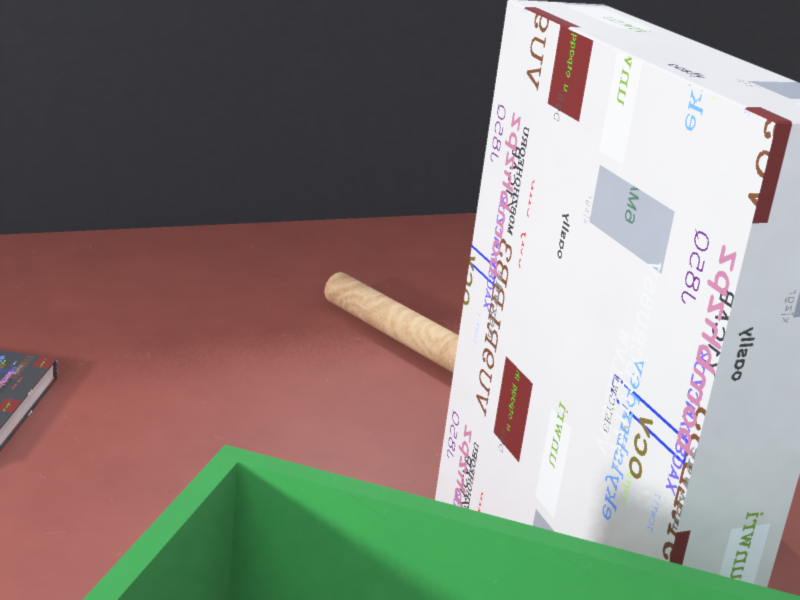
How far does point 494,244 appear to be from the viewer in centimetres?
58.6

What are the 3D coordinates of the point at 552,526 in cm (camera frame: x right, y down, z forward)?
(7.0, 10.4, 54.5)

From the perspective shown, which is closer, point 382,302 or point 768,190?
point 768,190

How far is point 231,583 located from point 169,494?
0.887 ft

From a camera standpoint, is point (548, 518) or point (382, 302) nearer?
point (548, 518)

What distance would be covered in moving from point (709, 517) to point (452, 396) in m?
0.21

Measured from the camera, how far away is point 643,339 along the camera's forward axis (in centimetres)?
46.8

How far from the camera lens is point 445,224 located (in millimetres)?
1126

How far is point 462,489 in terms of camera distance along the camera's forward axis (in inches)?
25.01

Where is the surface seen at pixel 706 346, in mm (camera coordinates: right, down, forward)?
(111, 17, 431)

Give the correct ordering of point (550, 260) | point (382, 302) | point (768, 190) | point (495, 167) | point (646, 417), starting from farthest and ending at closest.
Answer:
point (382, 302)
point (495, 167)
point (550, 260)
point (646, 417)
point (768, 190)

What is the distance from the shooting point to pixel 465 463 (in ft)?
2.07

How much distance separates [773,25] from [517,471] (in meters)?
0.81

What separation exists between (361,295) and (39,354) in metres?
0.24

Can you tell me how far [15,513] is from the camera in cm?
63.1

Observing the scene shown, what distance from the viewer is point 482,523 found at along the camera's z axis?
368mm

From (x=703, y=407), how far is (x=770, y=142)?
101mm

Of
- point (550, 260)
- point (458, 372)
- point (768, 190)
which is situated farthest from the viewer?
point (458, 372)

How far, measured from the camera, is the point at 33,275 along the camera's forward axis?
0.91 m

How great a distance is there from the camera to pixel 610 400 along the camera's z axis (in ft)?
1.62

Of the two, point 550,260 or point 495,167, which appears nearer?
point 550,260

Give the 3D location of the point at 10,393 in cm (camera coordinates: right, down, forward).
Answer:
(-23.4, 5.6, 71.5)

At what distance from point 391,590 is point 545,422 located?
7.07 inches
